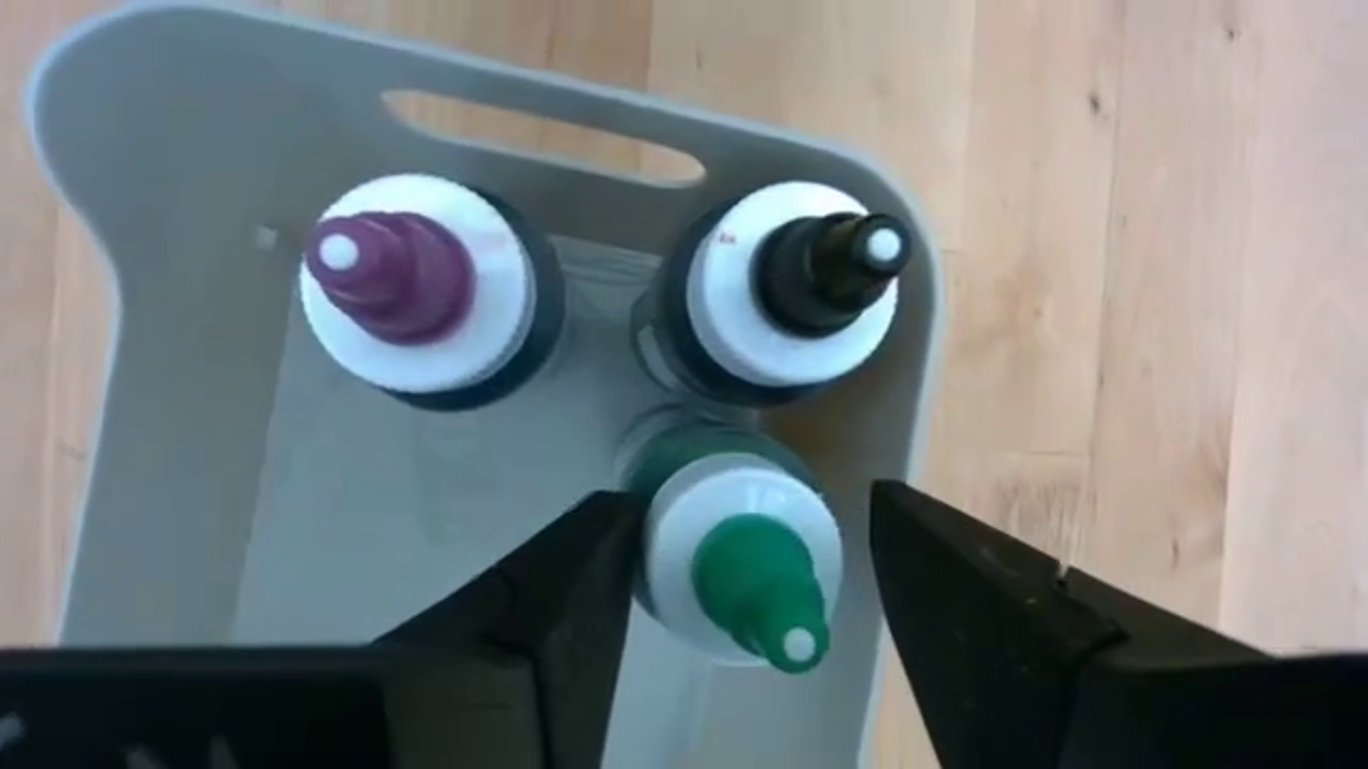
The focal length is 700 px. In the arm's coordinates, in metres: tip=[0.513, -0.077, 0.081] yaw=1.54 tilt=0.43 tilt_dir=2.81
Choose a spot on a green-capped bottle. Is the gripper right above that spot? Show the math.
Green-capped bottle: pixel (736, 560)
Where the gripper would land: (754, 506)
Gap right in the picture ≈ -0.008 m
Gap up in the picture ≈ -0.003 m
Picture right, in the arm's axes = (cos(yaw), sin(yaw)) = (cos(1.54), sin(1.54)) = (0.031, 1.000)
Picture up, in the arm's axes = (-sin(yaw), cos(yaw)) = (-1.000, 0.031)
Move = gap right × picture right + gap up × picture up = -0.008 × (0.031, 1.000) + (-0.003) × (-1.000, 0.031) = (0.003, -0.008) m
Target = tip + move = (0.513, -0.077) + (0.003, -0.008) = (0.516, -0.085) m
Distance to move = √(0.003² + (-0.008)²) = 0.009 m
Lined up (within 0.02 m)? 0.009 < 0.02, so yes
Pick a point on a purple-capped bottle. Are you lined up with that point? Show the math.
Purple-capped bottle: pixel (413, 289)
Where the gripper would land: (754, 506)
Gap right in the picture ≈ -0.044 m
Gap up in the picture ≈ 0.028 m
Picture right, in the arm's axes = (cos(yaw), sin(yaw)) = (cos(1.54), sin(1.54)) = (0.031, 1.000)
Picture up, in the arm's axes = (-sin(yaw), cos(yaw)) = (-1.000, 0.031)
Move = gap right × picture right + gap up × picture up = -0.044 × (0.031, 1.000) + 0.028 × (-1.000, 0.031) = (-0.029, -0.043) m
Target = tip + move = (0.513, -0.077) + (-0.029, -0.043) = (0.484, -0.120) m
Distance to move = √((-0.029)² + (-0.043)²) = 0.052 m
Lined up (within 0.02 m)? 0.052 ≥ 0.02, so no
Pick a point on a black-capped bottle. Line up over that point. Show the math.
Black-capped bottle: pixel (796, 289)
Where the gripper would land: (754, 506)
Gap right in the picture ≈ -0.002 m
Gap up in the picture ≈ 0.029 m
Picture right, in the arm's axes = (cos(yaw), sin(yaw)) = (cos(1.54), sin(1.54)) = (0.031, 1.000)
Picture up, in the arm's axes = (-sin(yaw), cos(yaw)) = (-1.000, 0.031)
Move = gap right × picture right + gap up × picture up = -0.002 × (0.031, 1.000) + 0.029 × (-1.000, 0.031) = (-0.029, -0.001) m
Target = tip + move = (0.513, -0.077) + (-0.029, -0.001) = (0.484, -0.078) m
Distance to move = √((-0.029)² + (-0.001)²) = 0.029 m
Lined up to begin with (within 0.02 m)? 0.029 ≥ 0.02, so no
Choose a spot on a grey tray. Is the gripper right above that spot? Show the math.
Grey tray: pixel (148, 321)
Where the gripper would land: (754, 506)
Gap right in the picture ≈ -0.105 m
Gap up in the picture ≈ 0.032 m
Picture right, in the arm's axes = (cos(yaw), sin(yaw)) = (cos(1.54), sin(1.54)) = (0.031, 1.000)
Picture up, in the arm's axes = (-sin(yaw), cos(yaw)) = (-1.000, 0.031)
Move = gap right × picture right + gap up × picture up = -0.105 × (0.031, 1.000) + 0.032 × (-1.000, 0.031) = (-0.035, -0.104) m
Target = tip + move = (0.513, -0.077) + (-0.035, -0.104) = (0.478, -0.181) m
Distance to move = √((-0.035)² + (-0.104)²) = 0.110 m
Lined up (within 0.02 m)? 0.110 ≥ 0.02, so no
